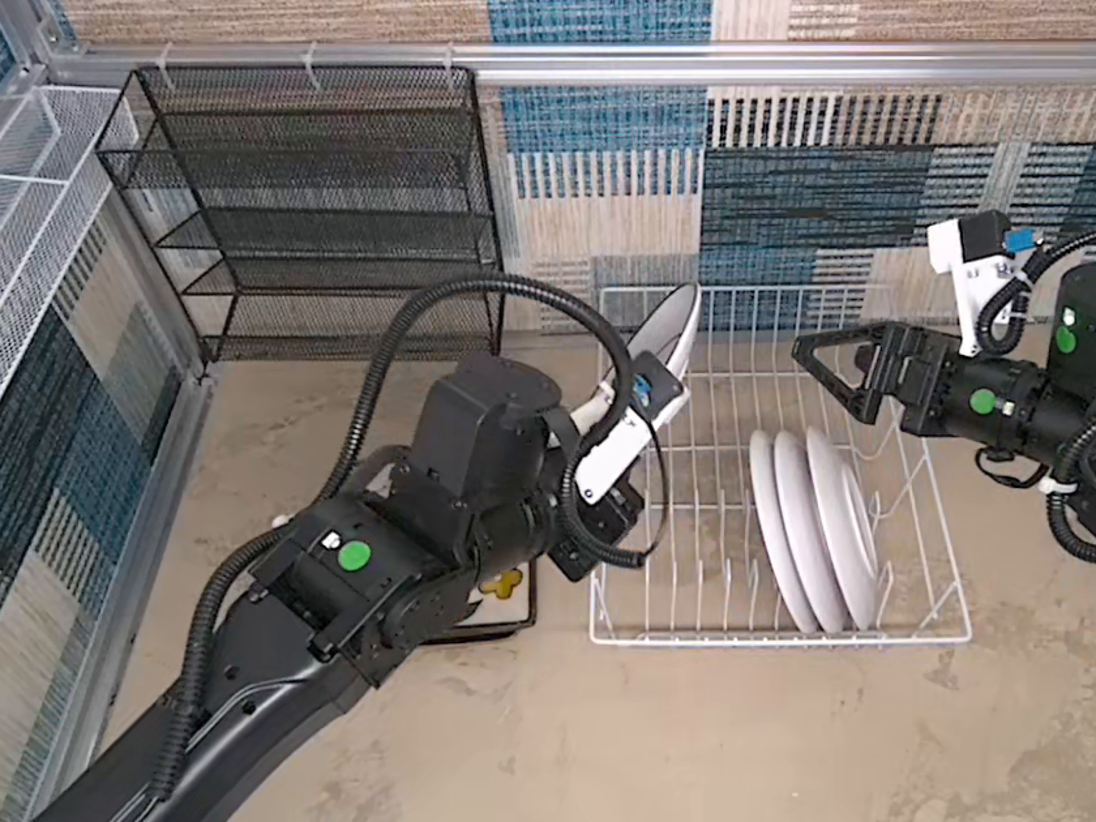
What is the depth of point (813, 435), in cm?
92.2
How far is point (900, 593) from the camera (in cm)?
100.7
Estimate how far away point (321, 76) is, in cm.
93.7
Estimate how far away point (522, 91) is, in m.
1.01
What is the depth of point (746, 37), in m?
0.96
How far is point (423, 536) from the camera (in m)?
0.51
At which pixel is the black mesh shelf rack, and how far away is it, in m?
(300, 212), 1.117 m
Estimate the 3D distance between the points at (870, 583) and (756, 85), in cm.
51.6
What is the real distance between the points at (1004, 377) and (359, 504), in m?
0.39
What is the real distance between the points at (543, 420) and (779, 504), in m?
0.40
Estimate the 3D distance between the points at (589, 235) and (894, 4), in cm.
40.8
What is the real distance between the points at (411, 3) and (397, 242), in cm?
29.9
